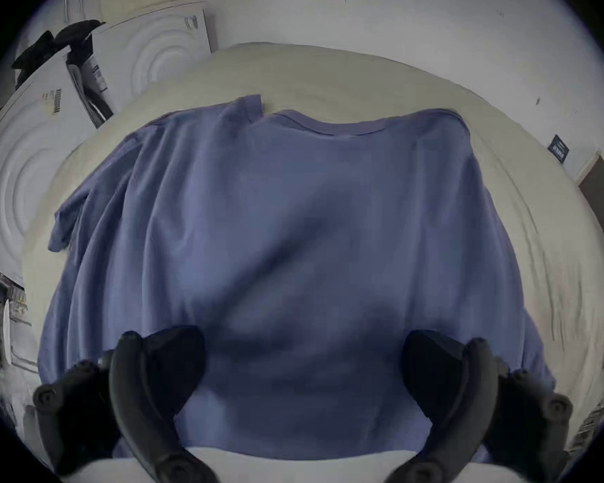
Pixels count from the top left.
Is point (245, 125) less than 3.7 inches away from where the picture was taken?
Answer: no
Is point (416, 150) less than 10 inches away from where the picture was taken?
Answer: yes
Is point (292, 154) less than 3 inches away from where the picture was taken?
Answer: no
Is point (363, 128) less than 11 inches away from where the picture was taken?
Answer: yes
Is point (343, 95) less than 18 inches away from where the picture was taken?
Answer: yes
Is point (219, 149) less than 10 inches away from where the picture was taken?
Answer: yes
